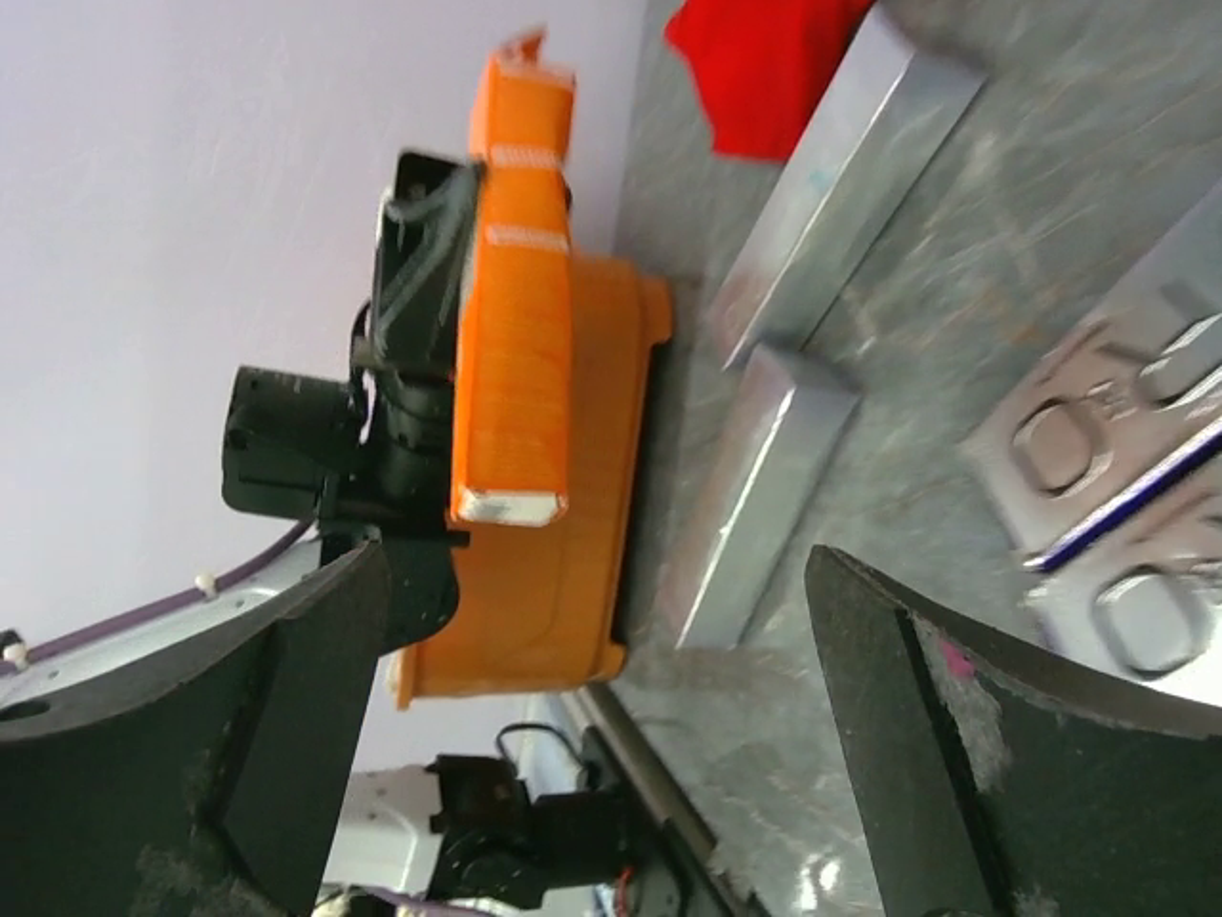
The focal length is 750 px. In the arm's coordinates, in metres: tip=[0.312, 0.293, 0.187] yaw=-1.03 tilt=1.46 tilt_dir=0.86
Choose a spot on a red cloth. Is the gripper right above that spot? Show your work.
Red cloth: pixel (760, 58)
Going straight down, the gripper lands at: (1080, 601)
Gap right in the image ≈ -0.112 m
Gap up in the image ≈ 0.317 m
Image right, in the arm's axes = (cos(yaw), sin(yaw)) = (cos(-1.03), sin(-1.03)) = (0.515, -0.857)
Image up, in the arm's axes = (-sin(yaw), cos(yaw)) = (0.857, 0.515)
Move = gap right × image right + gap up × image up = -0.112 × (0.515, -0.857) + 0.317 × (0.857, 0.515) = (0.214, 0.259) m
New position = tip + move = (0.312, 0.293) + (0.214, 0.259) = (0.526, 0.552) m
Length of the move = √(0.214² + 0.259²) = 0.336 m
Lined up (within 0.02 m)? 0.336 ≥ 0.02, so no
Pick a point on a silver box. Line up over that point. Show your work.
Silver box: pixel (892, 104)
Going straight down, the gripper lands at: (1080, 601)
Gap right in the image ≈ -0.029 m
Gap up in the image ≈ 0.198 m
Image right, in the arm's axes = (cos(yaw), sin(yaw)) = (cos(-1.03), sin(-1.03)) = (0.515, -0.857)
Image up, in the arm's axes = (-sin(yaw), cos(yaw)) = (0.857, 0.515)
Move = gap right × image right + gap up × image up = -0.029 × (0.515, -0.857) + 0.198 × (0.857, 0.515) = (0.155, 0.127) m
New position = tip + move = (0.312, 0.293) + (0.155, 0.127) = (0.467, 0.420) m
Length of the move = √(0.155² + 0.127²) = 0.200 m
Lined up already (within 0.02 m)? 0.200 ≥ 0.02, so no
